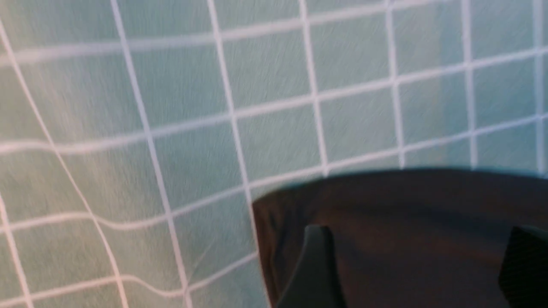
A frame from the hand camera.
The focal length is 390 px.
Q: I need to know which of the point at [15, 118] and the point at [515, 25] is farther from the camera.
A: point at [515, 25]
Q: Along the viewing direction, how far away is the point at [199, 74]? (in millimeters) Digits only.
A: 197
Q: Has the point at [356, 173] got more than 160 mm of space between it and the camera?
A: Yes.
Q: Work out how far the point at [356, 173] is from the point at [515, 25]. (in millimeters) Digits only.
A: 126
Q: what depth is the point at [467, 245] at
(in millimeters) Digits only.
A: 243
